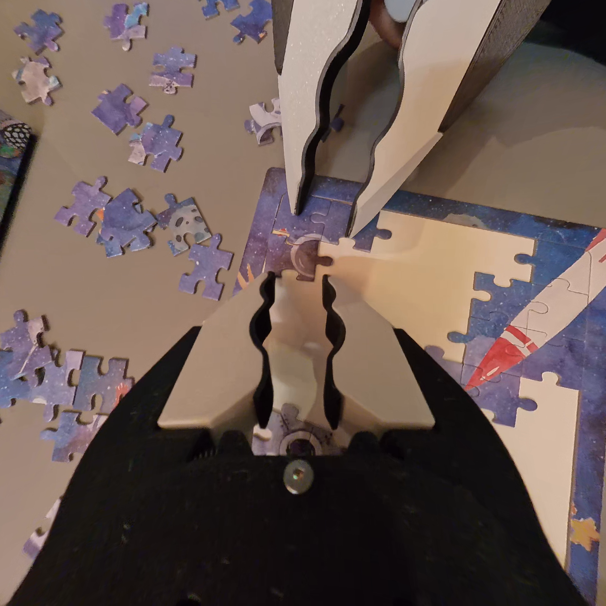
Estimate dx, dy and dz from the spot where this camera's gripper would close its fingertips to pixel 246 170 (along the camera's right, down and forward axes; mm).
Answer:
(-38, -75, 18)

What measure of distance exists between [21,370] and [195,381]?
6.39 inches

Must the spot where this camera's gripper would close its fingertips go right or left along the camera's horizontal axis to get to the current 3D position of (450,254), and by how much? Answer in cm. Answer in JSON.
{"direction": "right", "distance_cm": 8.9}

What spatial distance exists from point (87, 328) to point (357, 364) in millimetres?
172

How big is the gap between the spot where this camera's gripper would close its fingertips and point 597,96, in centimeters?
22.4

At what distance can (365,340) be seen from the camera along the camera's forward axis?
0.089 m

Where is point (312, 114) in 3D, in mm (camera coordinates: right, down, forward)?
(4, -86, 116)

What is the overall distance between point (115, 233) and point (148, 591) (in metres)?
0.183

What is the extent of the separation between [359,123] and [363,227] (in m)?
0.074

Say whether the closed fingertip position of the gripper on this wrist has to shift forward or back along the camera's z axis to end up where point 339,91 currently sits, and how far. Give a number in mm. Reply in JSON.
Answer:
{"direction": "forward", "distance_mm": 22}

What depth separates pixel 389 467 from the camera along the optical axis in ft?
0.169

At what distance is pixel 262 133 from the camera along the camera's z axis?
0.566 ft

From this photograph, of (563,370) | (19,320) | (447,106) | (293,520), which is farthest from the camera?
(19,320)

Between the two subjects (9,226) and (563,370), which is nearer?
(563,370)

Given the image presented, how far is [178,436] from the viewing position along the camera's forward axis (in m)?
0.061

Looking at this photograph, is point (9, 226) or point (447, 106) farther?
point (9, 226)

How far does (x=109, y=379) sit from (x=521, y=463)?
0.236 meters

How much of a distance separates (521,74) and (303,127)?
0.550 ft

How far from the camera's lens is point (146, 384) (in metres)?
0.073

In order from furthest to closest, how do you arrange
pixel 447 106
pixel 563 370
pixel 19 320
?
pixel 19 320
pixel 563 370
pixel 447 106

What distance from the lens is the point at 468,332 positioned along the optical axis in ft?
0.481

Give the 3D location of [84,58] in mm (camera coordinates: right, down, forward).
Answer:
(-164, -183, 191)

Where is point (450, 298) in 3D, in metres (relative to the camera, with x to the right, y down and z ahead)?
(0.087, -0.003, 0.150)

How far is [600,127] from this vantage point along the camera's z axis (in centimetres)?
16.1

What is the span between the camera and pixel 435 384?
0.073 meters

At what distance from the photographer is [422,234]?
15.7 centimetres

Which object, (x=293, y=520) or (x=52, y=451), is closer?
(x=293, y=520)
